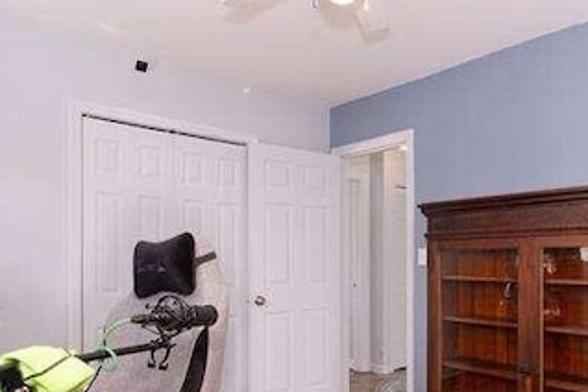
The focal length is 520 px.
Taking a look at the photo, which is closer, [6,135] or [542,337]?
[542,337]

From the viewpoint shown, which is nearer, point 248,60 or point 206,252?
point 206,252

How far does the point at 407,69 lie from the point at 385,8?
0.87m

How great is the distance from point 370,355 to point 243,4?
4138 millimetres

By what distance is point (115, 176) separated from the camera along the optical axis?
11.7 ft

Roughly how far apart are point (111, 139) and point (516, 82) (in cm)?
252

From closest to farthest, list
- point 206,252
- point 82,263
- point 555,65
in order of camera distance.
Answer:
1. point 206,252
2. point 555,65
3. point 82,263

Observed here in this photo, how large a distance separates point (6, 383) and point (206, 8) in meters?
2.28

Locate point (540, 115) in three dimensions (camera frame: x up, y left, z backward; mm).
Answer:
(471, -1446, -2890)

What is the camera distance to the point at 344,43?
10.6 feet

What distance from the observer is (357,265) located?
5.59 meters

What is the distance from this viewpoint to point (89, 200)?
344 centimetres

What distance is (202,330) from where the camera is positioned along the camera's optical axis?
1.80 meters

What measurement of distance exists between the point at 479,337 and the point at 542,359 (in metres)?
0.53

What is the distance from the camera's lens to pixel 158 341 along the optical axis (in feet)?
4.97

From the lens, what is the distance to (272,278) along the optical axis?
391 cm

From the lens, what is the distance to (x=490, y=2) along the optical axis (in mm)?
2616

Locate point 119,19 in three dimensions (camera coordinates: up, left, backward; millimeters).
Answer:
(921, 895, -3184)

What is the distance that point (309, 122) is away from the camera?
4417mm

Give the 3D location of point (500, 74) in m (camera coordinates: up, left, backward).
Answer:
(0.74, -1.29, -3.14)

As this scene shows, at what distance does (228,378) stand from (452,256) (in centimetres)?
192

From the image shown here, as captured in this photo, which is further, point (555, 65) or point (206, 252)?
point (555, 65)

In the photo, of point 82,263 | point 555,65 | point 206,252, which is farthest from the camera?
point 82,263
